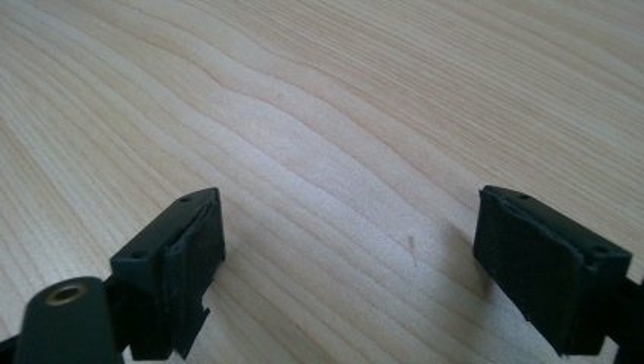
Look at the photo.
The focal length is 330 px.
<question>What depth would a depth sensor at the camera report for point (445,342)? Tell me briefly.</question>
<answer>9.0 centimetres or so.</answer>
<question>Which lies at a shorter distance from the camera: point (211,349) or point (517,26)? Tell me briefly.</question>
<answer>Should be point (211,349).</answer>
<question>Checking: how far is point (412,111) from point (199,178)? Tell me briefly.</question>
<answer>It's about 8.4 centimetres.</answer>
